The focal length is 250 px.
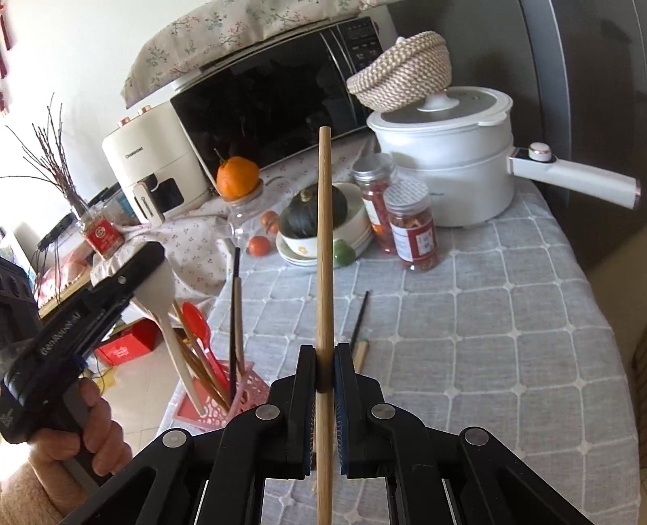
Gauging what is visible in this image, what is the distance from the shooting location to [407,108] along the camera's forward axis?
1.351 ft

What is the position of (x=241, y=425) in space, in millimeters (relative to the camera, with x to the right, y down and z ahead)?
(-23, 42, 71)

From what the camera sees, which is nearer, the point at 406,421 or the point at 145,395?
the point at 406,421

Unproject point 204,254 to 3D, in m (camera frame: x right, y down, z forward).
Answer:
(-0.301, -0.044, 0.706)

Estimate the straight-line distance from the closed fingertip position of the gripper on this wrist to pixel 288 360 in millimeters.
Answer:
269

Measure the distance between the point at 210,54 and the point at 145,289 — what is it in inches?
19.57

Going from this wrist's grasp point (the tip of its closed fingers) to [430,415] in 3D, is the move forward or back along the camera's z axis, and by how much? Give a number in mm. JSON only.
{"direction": "forward", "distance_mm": 133}

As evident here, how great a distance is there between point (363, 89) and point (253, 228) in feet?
1.090

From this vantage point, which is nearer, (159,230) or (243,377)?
(243,377)

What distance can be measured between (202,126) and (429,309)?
550 millimetres

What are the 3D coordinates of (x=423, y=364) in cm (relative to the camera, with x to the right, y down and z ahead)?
(11.1, 10.4, 30.9)

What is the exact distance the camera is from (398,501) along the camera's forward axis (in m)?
0.049

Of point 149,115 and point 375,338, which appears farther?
point 149,115

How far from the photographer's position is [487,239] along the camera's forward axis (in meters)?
0.402

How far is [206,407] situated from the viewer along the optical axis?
11.12 inches

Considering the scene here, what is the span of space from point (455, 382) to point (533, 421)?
9.9cm

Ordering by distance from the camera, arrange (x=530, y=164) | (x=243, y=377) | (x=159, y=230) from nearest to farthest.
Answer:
(x=243, y=377)
(x=530, y=164)
(x=159, y=230)

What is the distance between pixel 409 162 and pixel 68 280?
103.3cm

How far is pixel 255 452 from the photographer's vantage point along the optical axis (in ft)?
0.206

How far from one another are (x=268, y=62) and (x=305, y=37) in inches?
3.56

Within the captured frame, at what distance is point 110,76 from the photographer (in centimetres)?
60.2

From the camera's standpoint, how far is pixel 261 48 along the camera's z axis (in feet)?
1.502

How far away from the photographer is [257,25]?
41.3 centimetres

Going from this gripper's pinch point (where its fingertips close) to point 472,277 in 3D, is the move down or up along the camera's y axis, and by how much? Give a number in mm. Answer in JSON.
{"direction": "up", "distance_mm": 29}

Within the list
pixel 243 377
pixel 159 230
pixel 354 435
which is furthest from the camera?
pixel 159 230

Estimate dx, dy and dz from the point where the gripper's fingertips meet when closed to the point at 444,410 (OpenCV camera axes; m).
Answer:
(0.120, 0.104, 0.132)

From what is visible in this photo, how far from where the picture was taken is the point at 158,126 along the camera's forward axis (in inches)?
22.40
